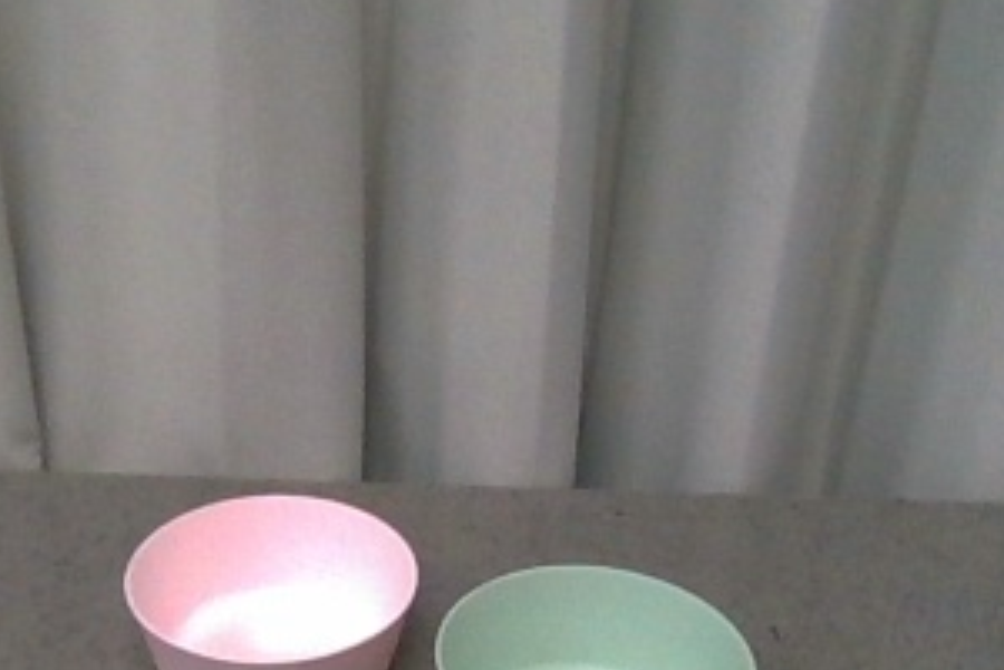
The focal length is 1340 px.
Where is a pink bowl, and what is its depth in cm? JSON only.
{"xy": [269, 597], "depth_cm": 60.0}
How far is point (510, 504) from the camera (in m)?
0.694
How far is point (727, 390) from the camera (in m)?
0.689
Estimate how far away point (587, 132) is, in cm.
60.9
